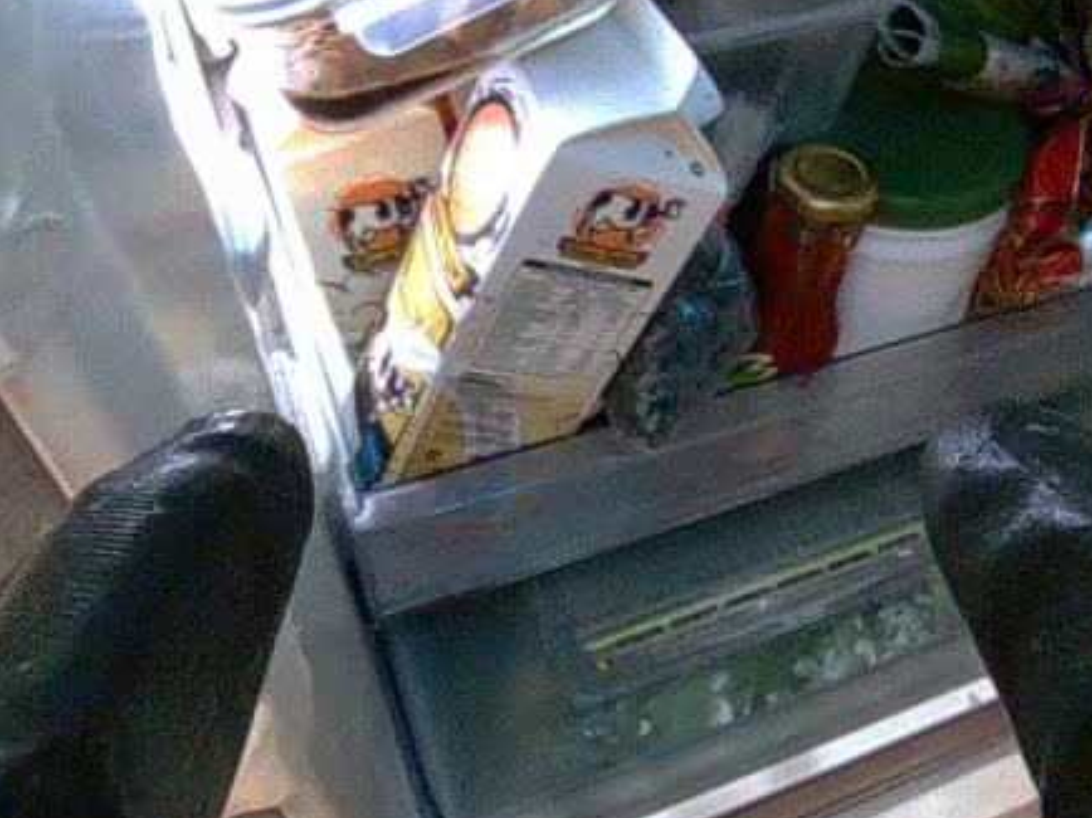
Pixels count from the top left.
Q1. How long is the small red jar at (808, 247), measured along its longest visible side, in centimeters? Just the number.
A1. 9.5

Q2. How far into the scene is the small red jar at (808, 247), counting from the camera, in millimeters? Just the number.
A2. 391

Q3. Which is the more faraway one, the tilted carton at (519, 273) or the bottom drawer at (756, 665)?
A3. bottom drawer

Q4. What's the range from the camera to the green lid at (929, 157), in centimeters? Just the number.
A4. 41.0

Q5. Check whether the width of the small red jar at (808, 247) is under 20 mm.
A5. no

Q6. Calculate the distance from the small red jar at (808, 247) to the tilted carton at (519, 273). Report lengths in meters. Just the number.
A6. 0.123

